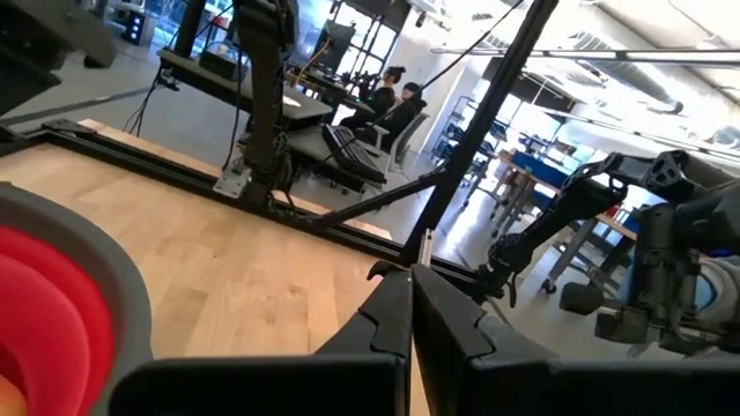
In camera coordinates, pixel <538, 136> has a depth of 5.3 m.
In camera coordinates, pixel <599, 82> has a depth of 5.2 m.
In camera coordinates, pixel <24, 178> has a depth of 0.5 m.
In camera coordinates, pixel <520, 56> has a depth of 0.7 m.
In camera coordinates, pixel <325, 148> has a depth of 1.3 m.
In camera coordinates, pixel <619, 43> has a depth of 4.7 m.
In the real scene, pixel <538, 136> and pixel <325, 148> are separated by 4.9 m, point to point.
